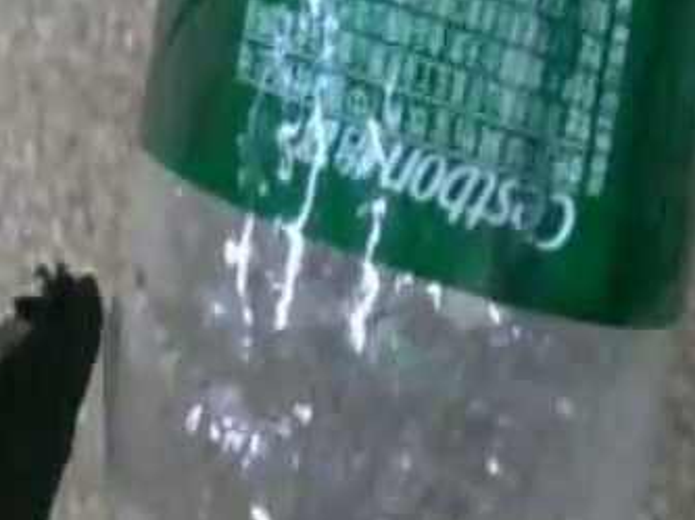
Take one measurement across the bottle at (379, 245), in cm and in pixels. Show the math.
True span ≈ 5.5 cm
Edge pixels: (134, 201), (682, 300)
Span in the image = √((682 - 134)² + (300 - 201)²) = 557 px
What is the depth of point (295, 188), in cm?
8.9
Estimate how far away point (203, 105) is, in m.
0.093
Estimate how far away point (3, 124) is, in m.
0.147
